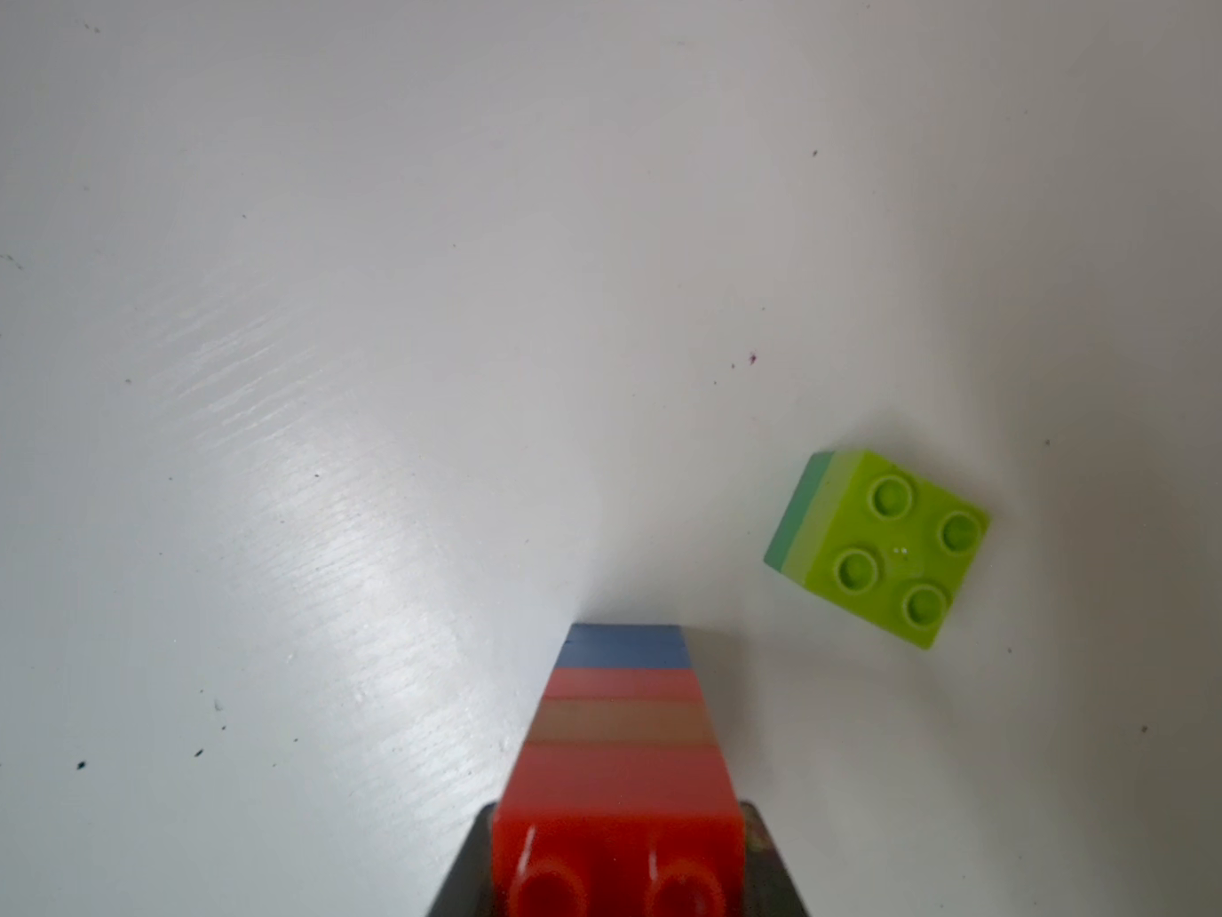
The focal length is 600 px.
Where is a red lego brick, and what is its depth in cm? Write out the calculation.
Position in the image: (617, 830)
Endpoints: (492, 858), (743, 858)
Span in the image = 743 - 492 = 251 px
Actual span: about 2.8 cm
Depth = focal length * actual span / span in the image = 600 * 2.8 / 251 = 6.7 cm
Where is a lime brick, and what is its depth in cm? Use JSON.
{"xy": [878, 537], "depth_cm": 13.0}
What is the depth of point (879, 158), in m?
0.161
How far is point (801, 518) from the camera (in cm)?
15.0
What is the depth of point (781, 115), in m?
0.160
